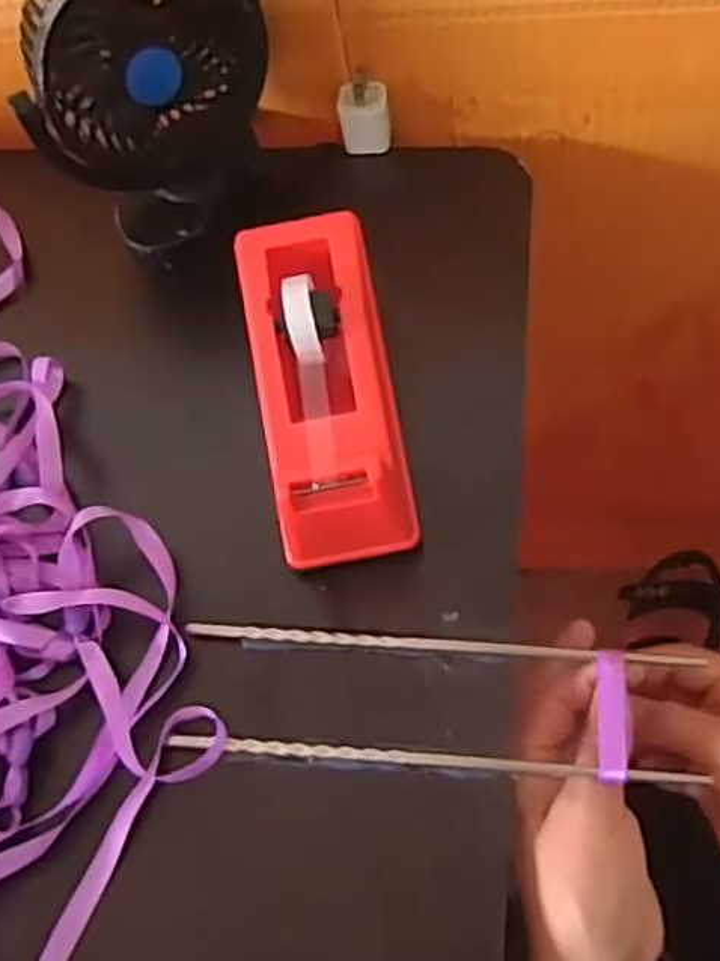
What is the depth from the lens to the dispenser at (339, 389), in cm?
42.1
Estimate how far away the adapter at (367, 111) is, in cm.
52.5
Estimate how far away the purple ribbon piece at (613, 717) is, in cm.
37.5
